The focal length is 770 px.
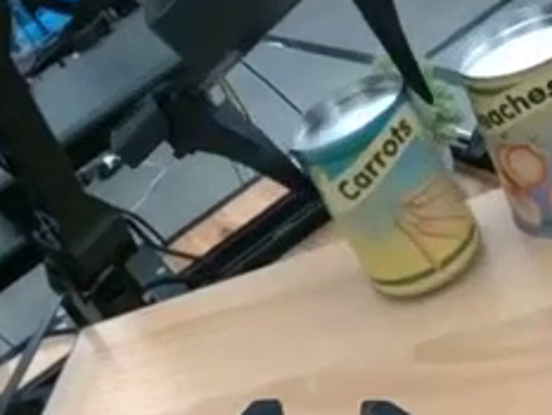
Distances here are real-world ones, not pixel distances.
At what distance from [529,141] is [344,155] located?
8.8cm

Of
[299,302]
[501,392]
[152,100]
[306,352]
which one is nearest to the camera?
[501,392]

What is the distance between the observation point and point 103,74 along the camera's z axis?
1226 millimetres

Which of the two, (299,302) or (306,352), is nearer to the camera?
(306,352)

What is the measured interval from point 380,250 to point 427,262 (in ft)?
0.086

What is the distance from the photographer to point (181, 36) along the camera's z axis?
1.102 ft

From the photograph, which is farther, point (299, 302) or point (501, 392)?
point (299, 302)

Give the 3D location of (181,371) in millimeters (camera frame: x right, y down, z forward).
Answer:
(-59, 101, 465)

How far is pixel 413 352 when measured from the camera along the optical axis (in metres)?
0.383

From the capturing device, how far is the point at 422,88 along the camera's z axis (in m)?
0.388

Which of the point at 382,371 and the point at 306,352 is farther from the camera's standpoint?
the point at 306,352

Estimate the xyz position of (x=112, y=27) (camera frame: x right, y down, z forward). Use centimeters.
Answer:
(-30.6, -33.1, 147.1)

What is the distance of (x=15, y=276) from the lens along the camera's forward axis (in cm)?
105.2

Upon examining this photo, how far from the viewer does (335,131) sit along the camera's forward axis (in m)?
0.388

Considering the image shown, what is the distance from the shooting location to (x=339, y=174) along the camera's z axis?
1.270 ft

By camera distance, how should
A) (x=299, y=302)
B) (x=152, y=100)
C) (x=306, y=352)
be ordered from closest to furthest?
(x=152, y=100) → (x=306, y=352) → (x=299, y=302)

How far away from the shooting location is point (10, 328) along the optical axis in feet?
3.422

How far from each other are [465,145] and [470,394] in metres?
0.446

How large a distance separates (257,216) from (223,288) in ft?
1.124

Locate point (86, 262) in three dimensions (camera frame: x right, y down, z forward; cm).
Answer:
(-17.4, 5.1, 70.1)

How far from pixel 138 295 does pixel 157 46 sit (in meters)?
0.555

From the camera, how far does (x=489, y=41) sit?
395 millimetres

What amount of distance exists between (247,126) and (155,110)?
51 millimetres
